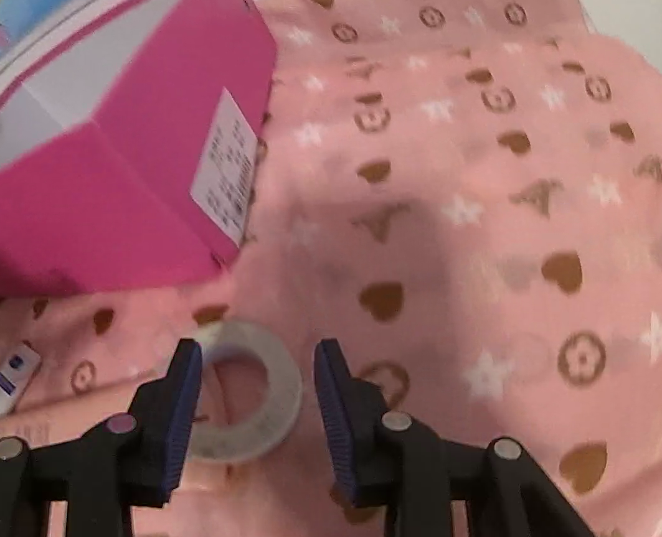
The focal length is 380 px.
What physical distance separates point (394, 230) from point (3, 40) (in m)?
0.50

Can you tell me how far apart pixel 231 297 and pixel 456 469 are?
0.13m

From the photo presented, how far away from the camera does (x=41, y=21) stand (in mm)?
265

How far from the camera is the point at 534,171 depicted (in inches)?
6.57

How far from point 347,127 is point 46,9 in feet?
1.20

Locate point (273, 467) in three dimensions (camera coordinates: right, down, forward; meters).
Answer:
(-0.018, 0.073, 0.126)

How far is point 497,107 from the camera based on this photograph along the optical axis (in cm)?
19.7

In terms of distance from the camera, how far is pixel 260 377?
0.489ft

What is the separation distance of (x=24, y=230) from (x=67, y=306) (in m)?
0.08

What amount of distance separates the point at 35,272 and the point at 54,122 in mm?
281

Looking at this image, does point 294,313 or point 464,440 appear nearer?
point 464,440

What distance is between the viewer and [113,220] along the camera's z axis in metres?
0.14

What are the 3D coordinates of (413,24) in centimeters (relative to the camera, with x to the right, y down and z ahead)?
(8.0, -20.4, 27.4)

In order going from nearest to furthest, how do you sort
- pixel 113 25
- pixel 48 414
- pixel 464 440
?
pixel 464 440, pixel 48 414, pixel 113 25

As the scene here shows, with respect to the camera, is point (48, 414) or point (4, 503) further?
point (48, 414)

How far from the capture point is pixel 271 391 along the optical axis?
13.5 cm

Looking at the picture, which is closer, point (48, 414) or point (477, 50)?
point (48, 414)

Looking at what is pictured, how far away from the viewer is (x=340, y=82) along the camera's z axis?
261 mm

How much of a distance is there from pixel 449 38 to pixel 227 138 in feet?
0.72

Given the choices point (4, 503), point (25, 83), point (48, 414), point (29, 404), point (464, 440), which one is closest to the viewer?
point (4, 503)

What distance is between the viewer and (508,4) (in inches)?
9.63

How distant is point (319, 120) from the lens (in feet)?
0.77

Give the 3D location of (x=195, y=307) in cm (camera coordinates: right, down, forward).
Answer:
(-6.6, 1.9, 17.9)
